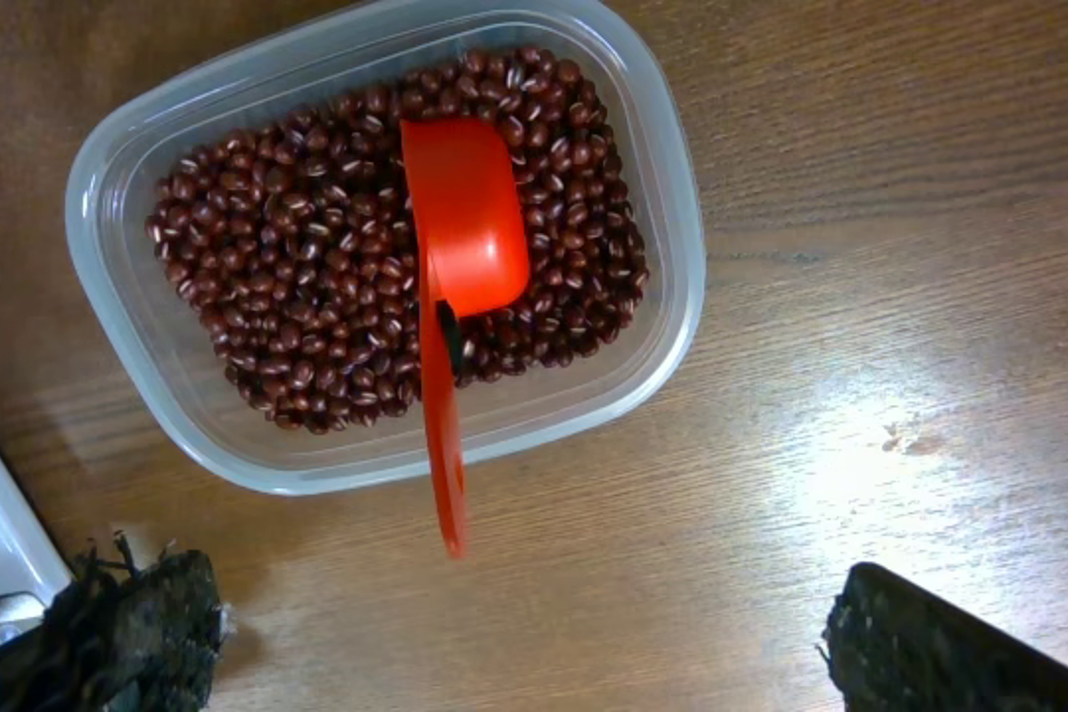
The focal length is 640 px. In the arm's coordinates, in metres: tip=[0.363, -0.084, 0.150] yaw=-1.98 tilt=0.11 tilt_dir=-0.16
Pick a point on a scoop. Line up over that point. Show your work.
Scoop: pixel (457, 169)
Going straight down, the gripper lands at: (545, 353)
Offset right in the image: about -0.023 m
Offset up in the image: about 0.055 m
Image right, in the arm's axes = (cos(yaw), sin(yaw)) = (cos(-1.98), sin(-1.98)) = (-0.398, -0.917)
Image up, in the arm's axes = (-sin(yaw), cos(yaw)) = (0.917, -0.398)
Move = offset right * image right + offset up * image up = -0.023 * (-0.398, -0.917) + 0.055 * (0.917, -0.398) = (0.060, -0.001) m
New position = tip + move = (0.363, -0.084) + (0.060, -0.001) = (0.423, -0.085) m
Length of the move = sqrt(0.060^2 + (-0.001)^2) = 0.060 m
Lined up to begin with (within 0.02 m)? 0.060 >= 0.02, so no
